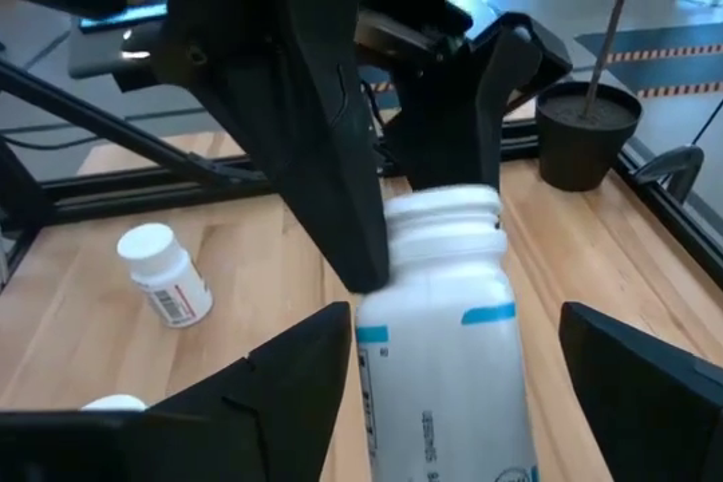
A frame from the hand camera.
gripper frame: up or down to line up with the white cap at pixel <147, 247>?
down
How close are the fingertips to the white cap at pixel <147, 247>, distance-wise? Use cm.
34.2
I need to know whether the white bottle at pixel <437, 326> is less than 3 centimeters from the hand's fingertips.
Yep
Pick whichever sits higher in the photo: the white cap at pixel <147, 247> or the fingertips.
The white cap at pixel <147, 247>
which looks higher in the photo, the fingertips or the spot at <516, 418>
The fingertips
